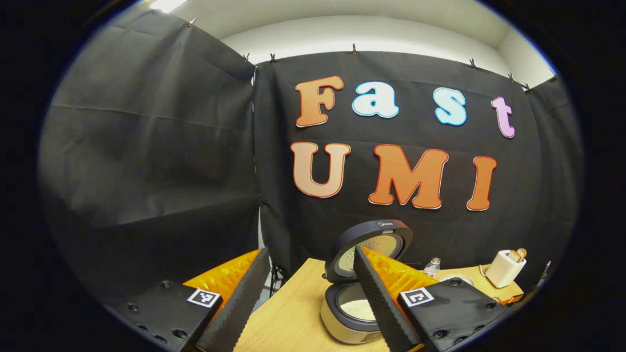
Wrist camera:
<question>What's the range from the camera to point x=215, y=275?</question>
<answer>The camera sees point x=215, y=275 at a depth of 9.2 cm.</answer>
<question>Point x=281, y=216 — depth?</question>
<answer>The depth at point x=281, y=216 is 105.5 cm.</answer>
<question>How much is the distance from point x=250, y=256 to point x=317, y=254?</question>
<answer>Point x=250, y=256 and point x=317, y=254 are 98.9 cm apart.</answer>
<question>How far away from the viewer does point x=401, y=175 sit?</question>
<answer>Seen from the camera, point x=401, y=175 lies at a depth of 77.4 cm.</answer>
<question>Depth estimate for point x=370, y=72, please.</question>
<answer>In camera coordinates, point x=370, y=72 has a depth of 80.7 cm.</answer>
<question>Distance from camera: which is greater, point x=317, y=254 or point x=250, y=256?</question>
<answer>Ranking point x=317, y=254 and point x=250, y=256 by depth, the farther comes out as point x=317, y=254.</answer>
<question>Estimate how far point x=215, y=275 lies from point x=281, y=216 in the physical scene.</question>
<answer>Point x=281, y=216 and point x=215, y=275 sit about 99.1 cm from each other.</answer>
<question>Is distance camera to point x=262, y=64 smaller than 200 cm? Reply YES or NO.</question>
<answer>YES</answer>
